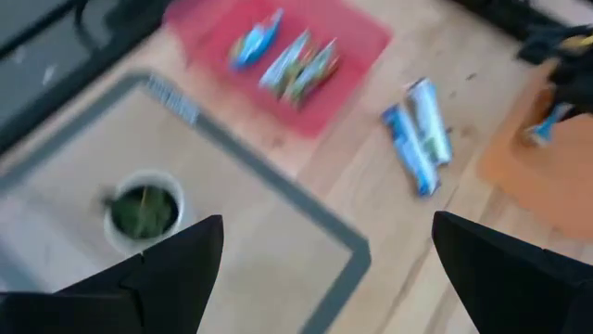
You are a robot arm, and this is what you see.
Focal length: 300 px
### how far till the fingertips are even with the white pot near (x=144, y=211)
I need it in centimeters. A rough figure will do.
Approximately 16 cm

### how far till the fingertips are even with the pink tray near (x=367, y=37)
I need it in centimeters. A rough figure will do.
Approximately 37 cm

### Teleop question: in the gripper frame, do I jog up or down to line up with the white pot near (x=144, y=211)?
Down

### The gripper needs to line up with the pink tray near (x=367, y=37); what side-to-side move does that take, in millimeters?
Right: 87 mm

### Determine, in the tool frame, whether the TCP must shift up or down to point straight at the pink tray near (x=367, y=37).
Up

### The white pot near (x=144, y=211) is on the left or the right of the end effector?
Left

